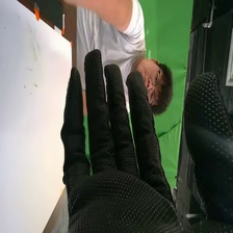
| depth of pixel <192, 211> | 2.30 m |
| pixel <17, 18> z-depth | 0.21 m |
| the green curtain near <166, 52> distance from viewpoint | 1.36 m |
